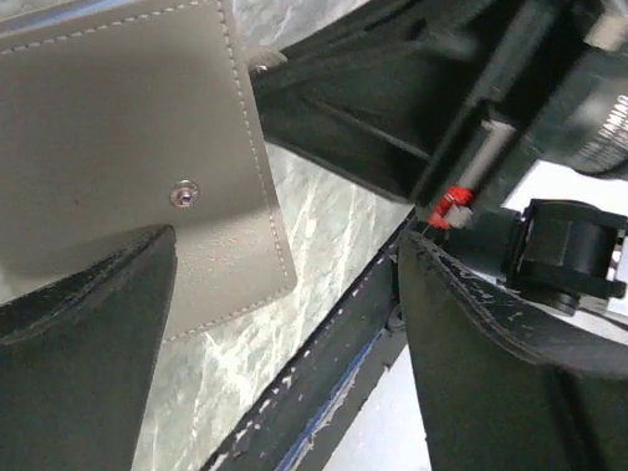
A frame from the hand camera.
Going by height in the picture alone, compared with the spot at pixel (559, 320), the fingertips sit higher.
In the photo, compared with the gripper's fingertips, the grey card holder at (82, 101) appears higher.
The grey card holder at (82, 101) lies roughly 2.5 inches from the fingertips.
